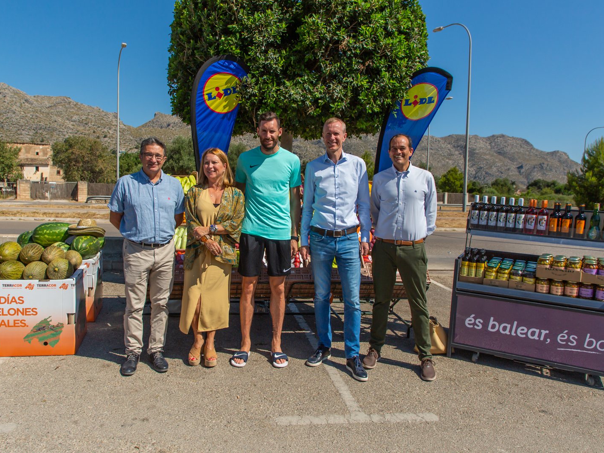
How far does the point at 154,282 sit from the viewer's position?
12.2ft

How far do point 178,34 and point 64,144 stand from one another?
159 ft

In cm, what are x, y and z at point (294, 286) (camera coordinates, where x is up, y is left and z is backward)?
(-66, 8, -459)

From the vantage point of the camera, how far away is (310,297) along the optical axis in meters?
4.86

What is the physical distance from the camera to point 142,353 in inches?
155

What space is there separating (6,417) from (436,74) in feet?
20.7

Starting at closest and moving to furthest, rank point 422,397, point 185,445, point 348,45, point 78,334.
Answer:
point 185,445 → point 422,397 → point 78,334 → point 348,45

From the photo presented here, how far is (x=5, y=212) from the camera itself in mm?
18172

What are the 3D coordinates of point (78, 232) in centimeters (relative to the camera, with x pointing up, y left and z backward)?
(-7, 271, -502)

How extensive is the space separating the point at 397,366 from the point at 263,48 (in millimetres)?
4282

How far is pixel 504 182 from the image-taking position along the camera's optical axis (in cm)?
5723

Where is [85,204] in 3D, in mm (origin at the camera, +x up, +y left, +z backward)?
(1477, 14465, -27698)

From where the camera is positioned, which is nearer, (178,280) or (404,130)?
(178,280)

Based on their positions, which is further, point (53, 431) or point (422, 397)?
point (422, 397)

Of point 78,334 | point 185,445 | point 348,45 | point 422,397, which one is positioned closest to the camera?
point 185,445

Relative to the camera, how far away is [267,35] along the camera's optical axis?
5.48 meters

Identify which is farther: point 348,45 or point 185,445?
point 348,45

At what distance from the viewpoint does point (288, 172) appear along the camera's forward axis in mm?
3726

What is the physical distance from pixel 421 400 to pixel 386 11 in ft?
16.7

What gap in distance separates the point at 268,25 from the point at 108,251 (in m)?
4.76

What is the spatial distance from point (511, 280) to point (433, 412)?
5.16 ft

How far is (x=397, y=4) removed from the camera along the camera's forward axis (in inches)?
234

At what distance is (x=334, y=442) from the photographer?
2653mm
